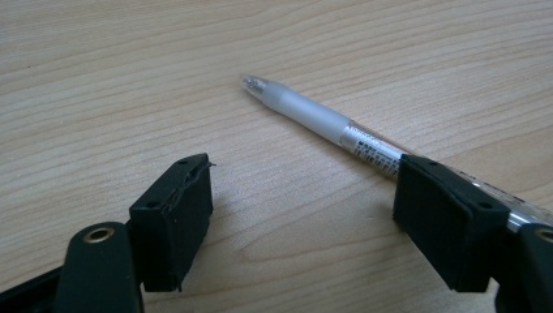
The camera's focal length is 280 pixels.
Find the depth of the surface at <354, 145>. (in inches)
The camera is 4.5 inches from the surface at <354, 145>.

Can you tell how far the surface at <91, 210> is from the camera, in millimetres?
Around 109 millimetres.

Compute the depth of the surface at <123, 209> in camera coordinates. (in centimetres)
I'd estimate 10.9 centimetres.

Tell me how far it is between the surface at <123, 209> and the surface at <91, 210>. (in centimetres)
It's about 1.2 centimetres.

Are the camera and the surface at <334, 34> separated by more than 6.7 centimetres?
yep

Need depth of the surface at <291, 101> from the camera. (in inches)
Roughly 4.8 inches.

